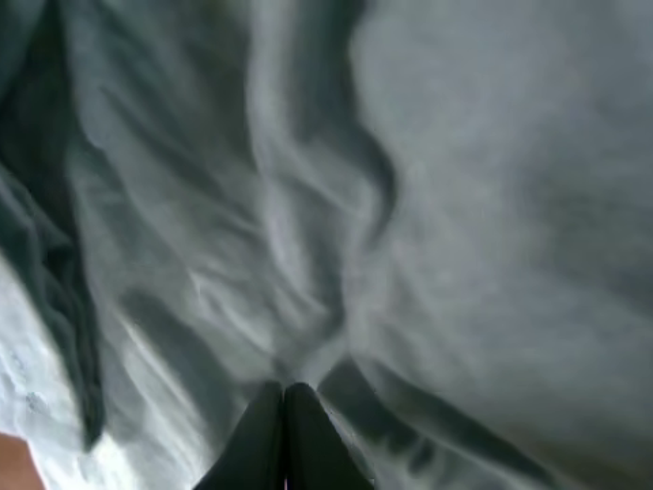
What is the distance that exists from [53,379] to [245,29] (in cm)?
15.8

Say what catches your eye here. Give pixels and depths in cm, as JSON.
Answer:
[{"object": "shirt", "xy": [465, 204], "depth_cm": 11.4}]

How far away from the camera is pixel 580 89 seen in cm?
9.6

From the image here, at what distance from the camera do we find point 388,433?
0.456ft

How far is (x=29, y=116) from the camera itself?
16.0 cm

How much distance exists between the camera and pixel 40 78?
155mm

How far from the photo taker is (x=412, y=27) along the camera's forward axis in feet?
0.34

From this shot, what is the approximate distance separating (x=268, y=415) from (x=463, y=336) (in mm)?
70

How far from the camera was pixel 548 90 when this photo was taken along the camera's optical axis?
0.322 ft

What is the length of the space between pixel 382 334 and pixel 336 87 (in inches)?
2.83

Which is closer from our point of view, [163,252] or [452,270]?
[452,270]

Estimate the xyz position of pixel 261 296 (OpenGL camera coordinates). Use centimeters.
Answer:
(-2.2, -1.7, -14.6)

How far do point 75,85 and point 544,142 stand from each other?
0.15m

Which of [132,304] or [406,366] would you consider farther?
[132,304]

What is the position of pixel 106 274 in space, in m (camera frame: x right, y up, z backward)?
(-0.084, -0.011, -0.161)

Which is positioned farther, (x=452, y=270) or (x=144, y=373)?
(x=144, y=373)

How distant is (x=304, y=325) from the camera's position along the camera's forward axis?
14.4 cm

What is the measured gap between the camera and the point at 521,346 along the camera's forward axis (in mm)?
122
